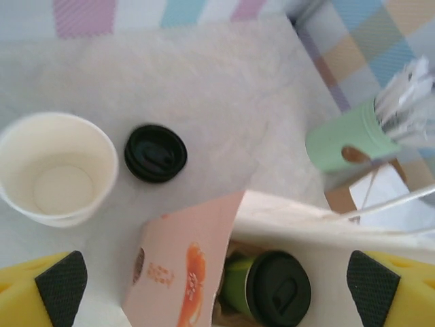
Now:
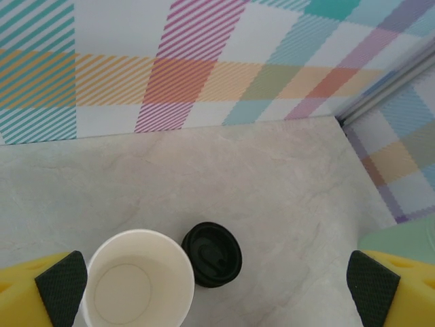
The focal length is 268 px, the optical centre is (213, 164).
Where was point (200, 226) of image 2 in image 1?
[142, 129]
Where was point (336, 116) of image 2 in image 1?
[288, 14]
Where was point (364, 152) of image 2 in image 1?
[317, 52]
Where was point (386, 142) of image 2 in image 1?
[337, 38]
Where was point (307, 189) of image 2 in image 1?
[256, 89]
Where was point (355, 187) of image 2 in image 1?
[305, 86]
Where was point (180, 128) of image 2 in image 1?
[111, 31]
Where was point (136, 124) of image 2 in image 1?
[56, 26]
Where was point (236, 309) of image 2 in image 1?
[188, 202]
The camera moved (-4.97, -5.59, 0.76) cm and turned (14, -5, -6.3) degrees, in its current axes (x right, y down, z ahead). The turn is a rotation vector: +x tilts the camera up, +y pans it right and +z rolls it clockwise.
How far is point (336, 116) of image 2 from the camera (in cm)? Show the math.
In image 1: (288, 14)
Lens distortion: small
With the camera's turn undone = (288, 14) rotated by (-14, 5, 6.3) degrees = (317, 97)
Disparity in x = 317 - 336 = -19 px
Pixels from centre = 317 - 213 = 104 px
Depth = (focal length · move right - pixels from centre · move ahead) / disparity = (268 · (-4.97) - 104 · 0.76) / (-19) = (-1331.96 - 79.04) / (-19) = -1411 / (-19) = 74.3 cm
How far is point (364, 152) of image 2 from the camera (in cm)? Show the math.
In image 1: (317, 52)
Lens distortion: small
With the camera's turn undone = (317, 52) rotated by (-14, 5, 6.3) degrees = (345, 133)
Disparity in x = 345 - 364 = -19 px
Pixels from centre = 345 - 213 = 132 px
Depth = (focal length · move right - pixels from centre · move ahead) / disparity = (268 · (-4.97) - 132 · 0.76) / (-19) = (-1331.96 - 100.32) / (-19) = -1432.28 / (-19) = 75.4 cm
